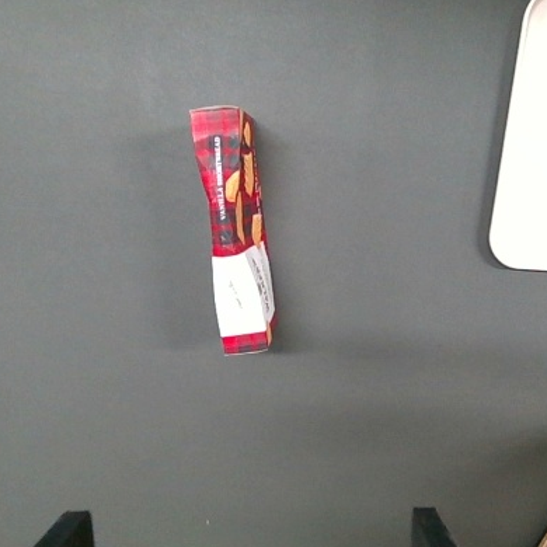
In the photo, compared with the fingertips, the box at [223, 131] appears higher.
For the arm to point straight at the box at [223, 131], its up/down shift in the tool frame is 17 centimetres up.
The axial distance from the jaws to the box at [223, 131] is 32 centimetres.
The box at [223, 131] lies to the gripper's left.
